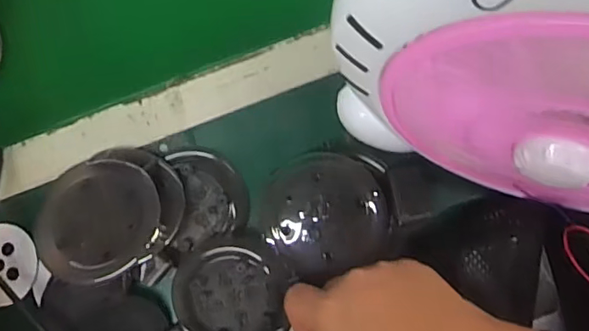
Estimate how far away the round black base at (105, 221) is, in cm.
38.6
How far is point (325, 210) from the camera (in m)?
0.391
